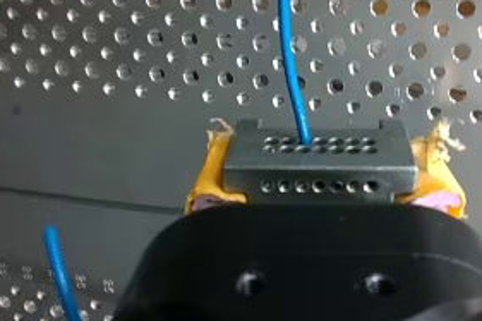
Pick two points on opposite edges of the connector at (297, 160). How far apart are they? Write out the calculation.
Actual span ≈ 4.3 cm
Endpoints: (225, 160), (414, 160)
Span in the image = 414 - 225 = 189 px
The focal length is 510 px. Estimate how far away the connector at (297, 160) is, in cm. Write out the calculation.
Depth = focal length · actual span / span in the image = 510 · 4.3 / 189 = 11.6 cm
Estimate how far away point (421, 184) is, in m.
0.12
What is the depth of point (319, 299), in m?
0.07
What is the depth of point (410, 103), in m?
0.25
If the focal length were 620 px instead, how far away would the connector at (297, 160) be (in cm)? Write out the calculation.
Depth = focal length · actual span / span in the image = 620 · 4.3 / 189 = 14.1 cm
